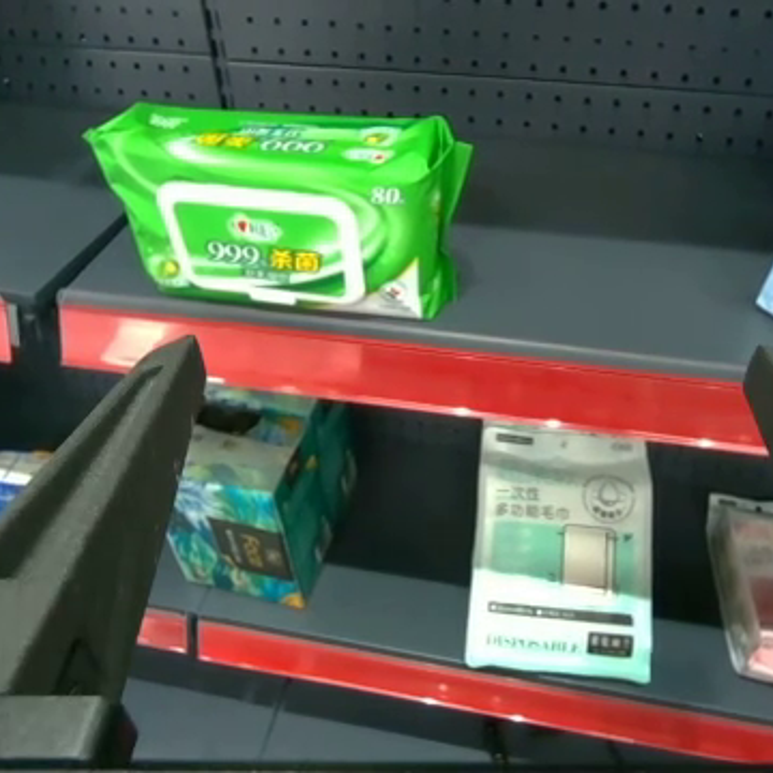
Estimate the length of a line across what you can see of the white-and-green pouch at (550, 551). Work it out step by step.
Actual span ≈ 17.0 cm
Edges: (476, 546), (652, 559)
Span in the image = √((652 − 476)² + (559 − 546)²) = 176 px
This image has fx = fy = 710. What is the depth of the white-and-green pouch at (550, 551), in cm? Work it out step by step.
Distance from the camera = focal length × actual span ÷ span in the image = 710 × 17.0 ÷ 176 = 68.6 cm
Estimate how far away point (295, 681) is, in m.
1.04
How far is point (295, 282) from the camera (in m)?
0.41
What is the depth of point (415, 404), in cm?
42.6
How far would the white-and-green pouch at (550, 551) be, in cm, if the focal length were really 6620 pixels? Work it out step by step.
Distance from the camera = focal length × actual span ÷ span in the image = 6620 × 17.0 ÷ 176 = 639.4 cm
